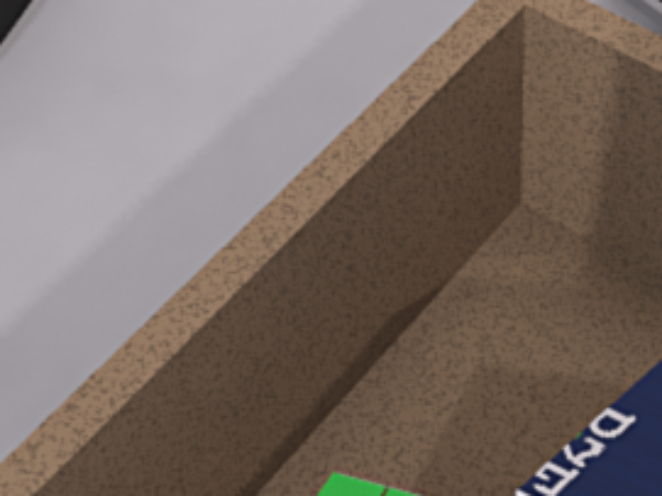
**Question:** Which is closest to the camera between the spot at pixel x=130, y=387 and the spot at pixel x=472, y=487?
**Answer:** spot at pixel x=130, y=387

**Question:** How far does the spot at pixel x=453, y=62 lie from the point of view of this shot? In metres, please.
**Answer:** 0.39

**Question:** Okay, the spot at pixel x=245, y=272 versus the spot at pixel x=421, y=18: which one's closer to the camera?
**Answer:** spot at pixel x=245, y=272

**Question:** How much distance separates the camera from the spot at pixel x=470, y=252? In metres, please.
**Answer:** 0.44

